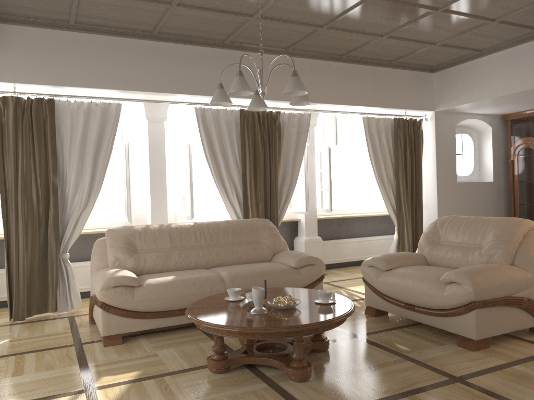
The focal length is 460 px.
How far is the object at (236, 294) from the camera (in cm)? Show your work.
Opposite edges: (227, 291), (243, 291)
Real size ≈ 12.3 cm
Size in the image = 243 − 227 = 16 px
Distance = focal length × real size / size in the image = 460 × 12.3 / 16 = 353.6 cm
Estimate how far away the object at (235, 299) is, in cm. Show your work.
Opposite edges: (224, 299), (245, 298)
Real size ≈ 15.7 cm
Size in the image = √((245 − 224)² + (299 − 298)²) = 21 px
Distance = focal length × real size / size in the image = 460 × 15.7 / 21 = 343.9 cm
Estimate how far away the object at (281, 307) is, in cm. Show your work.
Opposite edges: (267, 303), (300, 302)
Real size ≈ 22.5 cm
Size in the image = √((300 − 267)² + (303 − 302)²) = 33 px
Distance = focal length × real size / size in the image = 460 × 22.5 / 33 = 313.6 cm
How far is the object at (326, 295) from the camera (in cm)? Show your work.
Opposite edges: (318, 293), (332, 293)
Real size ≈ 10.1 cm
Size in the image = 332 − 318 = 14 px
Distance = focal length × real size / size in the image = 460 × 10.1 / 14 = 331.9 cm
